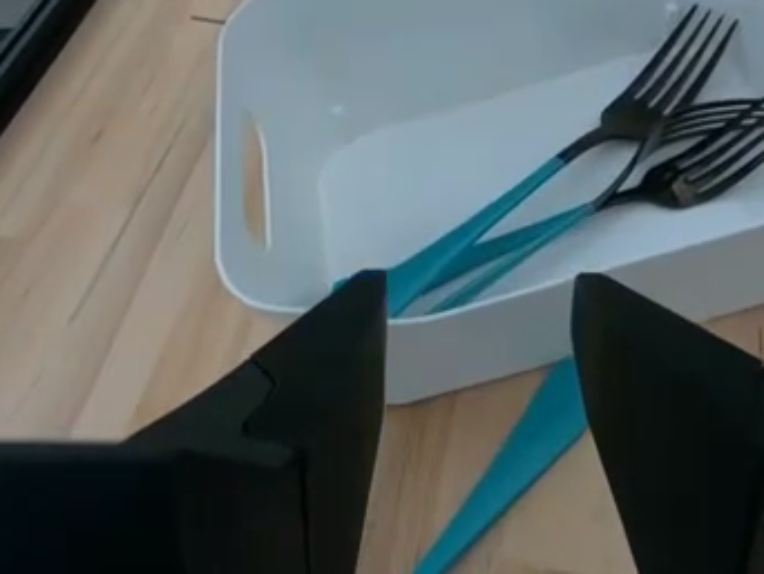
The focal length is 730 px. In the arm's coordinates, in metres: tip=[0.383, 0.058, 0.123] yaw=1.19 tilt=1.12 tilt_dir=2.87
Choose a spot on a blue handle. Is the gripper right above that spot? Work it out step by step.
Blue handle: pixel (548, 427)
Spot straight below the gripper: (567, 562)
Error right in the image ≈ 0.000 m
Error up in the image ≈ 0.038 m
Image right, in the arm's axes = (cos(yaw), sin(yaw)) = (cos(1.19), sin(1.19)) = (0.372, 0.928)
Image up, in the arm's axes = (-sin(yaw), cos(yaw)) = (-0.928, 0.372)
Move = error right × image right + error up × image up = 0.000 × (0.372, 0.928) + 0.038 × (-0.928, 0.372) = (-0.035, 0.014) m
Target = tip + move = (0.383, 0.058) + (-0.035, 0.014) = (0.348, 0.072) m
Length of the move = √((-0.035)² + 0.014²) = 0.038 m
Lined up (within 0.02 m)? 0.038 ≥ 0.02, so no
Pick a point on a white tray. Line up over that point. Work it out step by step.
White tray: pixel (425, 65)
Spot straight below the gripper: (567, 562)
Error right in the image ≈ -0.030 m
Error up in the image ≈ 0.179 m
Image right, in the arm's axes = (cos(yaw), sin(yaw)) = (cos(1.19), sin(1.19)) = (0.372, 0.928)
Image up, in the arm's axes = (-sin(yaw), cos(yaw)) = (-0.928, 0.372)
Move = error right × image right + error up × image up = -0.030 × (0.372, 0.928) + 0.179 × (-0.928, 0.372) = (-0.177, 0.039) m
Target = tip + move = (0.383, 0.058) + (-0.177, 0.039) = (0.206, 0.097) m
Length of the move = √((-0.177)² + 0.039²) = 0.181 m
Lined up before the move (within 0.02 m)? 0.181 ≥ 0.02, so no
